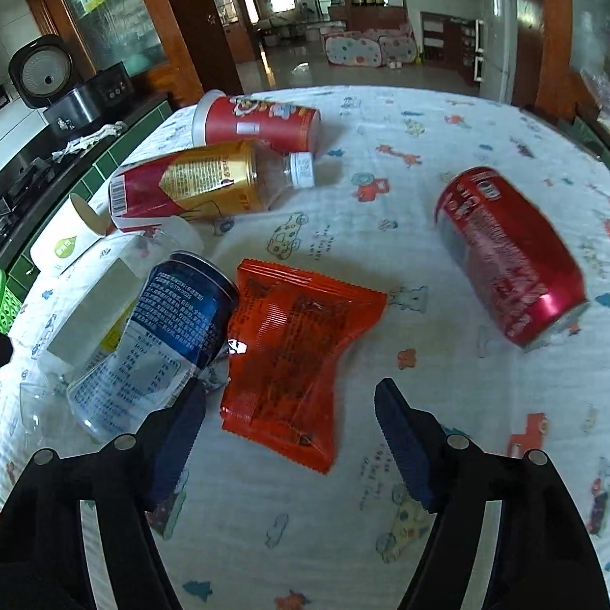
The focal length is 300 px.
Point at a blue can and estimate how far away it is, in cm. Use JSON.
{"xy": [171, 330], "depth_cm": 13.9}
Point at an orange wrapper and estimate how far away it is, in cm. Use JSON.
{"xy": [298, 345], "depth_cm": 14.3}
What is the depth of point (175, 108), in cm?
89.1
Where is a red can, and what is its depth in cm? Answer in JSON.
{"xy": [510, 252], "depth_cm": 12.6}
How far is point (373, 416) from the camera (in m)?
0.154
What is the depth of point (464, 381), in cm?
15.1
